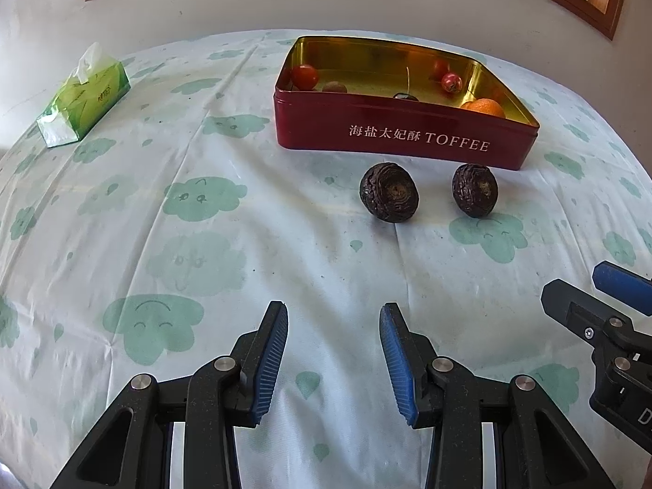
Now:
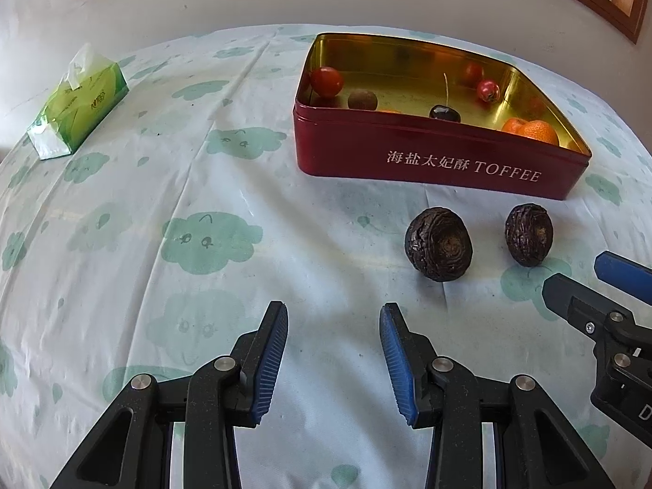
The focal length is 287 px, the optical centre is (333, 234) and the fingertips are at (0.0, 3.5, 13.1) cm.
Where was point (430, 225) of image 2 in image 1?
[378, 173]
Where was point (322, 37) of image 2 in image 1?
[302, 40]
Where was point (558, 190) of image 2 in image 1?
[511, 162]
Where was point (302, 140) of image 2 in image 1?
[280, 118]
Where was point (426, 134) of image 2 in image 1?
[382, 111]
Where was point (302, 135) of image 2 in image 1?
[280, 114]
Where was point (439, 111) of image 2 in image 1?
[400, 97]
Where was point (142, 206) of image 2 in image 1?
[146, 176]
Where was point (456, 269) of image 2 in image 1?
[403, 210]
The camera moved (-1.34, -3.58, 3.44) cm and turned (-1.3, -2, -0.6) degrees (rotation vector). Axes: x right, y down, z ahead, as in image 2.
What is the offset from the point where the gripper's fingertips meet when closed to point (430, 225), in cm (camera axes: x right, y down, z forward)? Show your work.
In image 1: (378, 173)
Lens distortion: small
Without the rotation = (378, 173) rotated by (1.3, 2, 0.6) degrees = (389, 166)
Disparity in y = 166 − 225 = -59 px
Pixels from centre = 166 − 234 = -68 px
Depth = (focal length × move down − pixels from centre × move ahead) / disparity = (287 × (-3.58) − (-68) × 3.44) / (-59) = (-1027.46 − (-233.92)) / (-59) = -793.54 / (-59) = 13.4 cm
Right of the camera ≈ 4.8 cm
Down from the camera ≈ -0.5 cm
Offset = (right, down, depth) − fingertips = (4.8, -0.5, 13.4) − (0.0, 3.5, 13.1) = (4.8, -4.0, 0.3) cm
Between the fingers? no
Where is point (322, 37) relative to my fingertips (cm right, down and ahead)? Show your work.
In image 1: (302, 40)
Lens distortion: too large to triangulate
Depth ≈ 24.7 cm
Right of the camera ≈ -1.1 cm
Down from the camera ≈ -20.5 cm
Offset = (right, down, depth) − fingertips = (-1.1, -20.5, 24.7) − (0.0, 3.5, 13.1) = (-1.1, -24.0, 11.6) cm
Between the fingers? no
